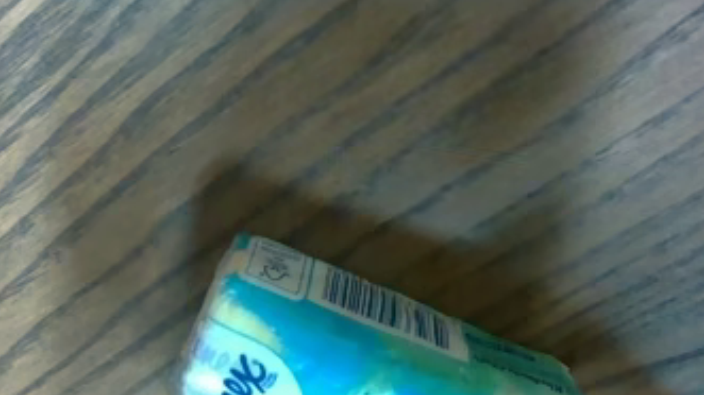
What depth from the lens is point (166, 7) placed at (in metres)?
0.130

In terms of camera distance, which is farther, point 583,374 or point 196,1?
point 583,374

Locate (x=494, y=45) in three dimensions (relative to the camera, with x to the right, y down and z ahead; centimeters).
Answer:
(2.5, -2.7, 13.3)

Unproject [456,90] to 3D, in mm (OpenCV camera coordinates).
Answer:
(19, -20, 135)

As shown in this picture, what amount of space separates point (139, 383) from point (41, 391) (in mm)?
26

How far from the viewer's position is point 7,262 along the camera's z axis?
0.147 metres

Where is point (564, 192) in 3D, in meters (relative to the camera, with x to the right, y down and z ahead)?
(0.040, -0.001, 0.141)

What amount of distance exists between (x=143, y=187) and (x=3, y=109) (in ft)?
0.110

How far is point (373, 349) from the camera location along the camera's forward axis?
0.125 meters

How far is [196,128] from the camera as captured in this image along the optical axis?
13.8 centimetres

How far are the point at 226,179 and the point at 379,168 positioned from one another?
0.031m

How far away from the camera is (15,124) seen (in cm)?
13.7

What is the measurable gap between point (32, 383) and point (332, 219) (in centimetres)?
8.5

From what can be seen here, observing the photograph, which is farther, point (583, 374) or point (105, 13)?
point (583, 374)

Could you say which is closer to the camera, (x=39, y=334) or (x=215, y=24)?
(x=215, y=24)

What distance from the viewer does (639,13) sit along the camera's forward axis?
0.131 m

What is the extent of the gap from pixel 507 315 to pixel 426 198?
0.031m

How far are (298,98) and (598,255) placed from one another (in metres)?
0.067

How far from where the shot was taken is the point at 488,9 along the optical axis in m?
0.131

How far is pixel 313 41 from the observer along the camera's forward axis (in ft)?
0.434

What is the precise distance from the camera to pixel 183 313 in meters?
0.150
